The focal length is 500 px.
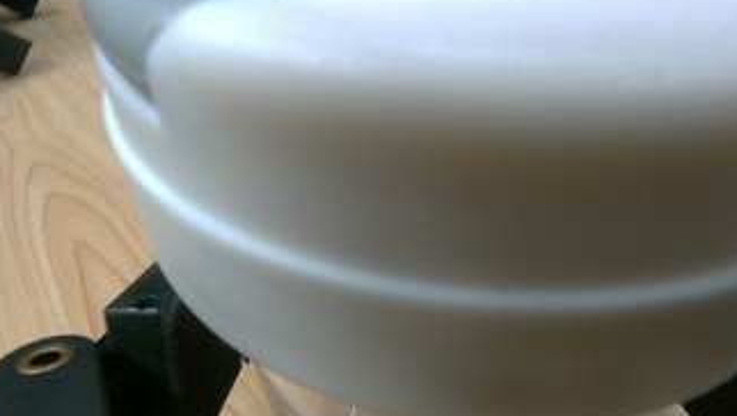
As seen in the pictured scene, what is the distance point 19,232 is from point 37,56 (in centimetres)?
17.0

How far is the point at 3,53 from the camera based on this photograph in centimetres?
28.5

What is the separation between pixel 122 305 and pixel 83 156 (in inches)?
7.49

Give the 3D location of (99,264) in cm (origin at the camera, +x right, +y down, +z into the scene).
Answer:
(-9.6, 2.0, 18.1)

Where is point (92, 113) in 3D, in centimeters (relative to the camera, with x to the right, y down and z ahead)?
(-14.0, -4.8, 26.0)

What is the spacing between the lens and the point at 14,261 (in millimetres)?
185

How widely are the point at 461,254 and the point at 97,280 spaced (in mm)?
167

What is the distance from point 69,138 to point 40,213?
55 mm

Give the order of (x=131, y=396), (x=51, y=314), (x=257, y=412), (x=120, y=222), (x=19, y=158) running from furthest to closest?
1. (x=19, y=158)
2. (x=120, y=222)
3. (x=51, y=314)
4. (x=257, y=412)
5. (x=131, y=396)

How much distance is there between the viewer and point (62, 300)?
0.556 feet

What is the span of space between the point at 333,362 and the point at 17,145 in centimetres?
25.3

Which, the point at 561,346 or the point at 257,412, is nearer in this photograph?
the point at 561,346

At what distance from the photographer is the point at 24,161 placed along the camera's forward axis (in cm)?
23.1

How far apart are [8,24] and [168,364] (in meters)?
0.391

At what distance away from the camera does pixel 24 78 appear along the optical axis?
0.292 m

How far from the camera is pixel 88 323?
0.531 ft

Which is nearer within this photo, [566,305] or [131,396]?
[566,305]

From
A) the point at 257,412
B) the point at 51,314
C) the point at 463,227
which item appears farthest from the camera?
the point at 51,314

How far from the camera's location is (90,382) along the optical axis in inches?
2.39

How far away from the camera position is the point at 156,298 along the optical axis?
0.072 m

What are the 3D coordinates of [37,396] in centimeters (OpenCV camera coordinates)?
(-3.9, 2.2, 5.9)

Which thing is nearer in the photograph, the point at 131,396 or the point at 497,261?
the point at 497,261

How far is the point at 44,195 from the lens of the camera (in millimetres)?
212
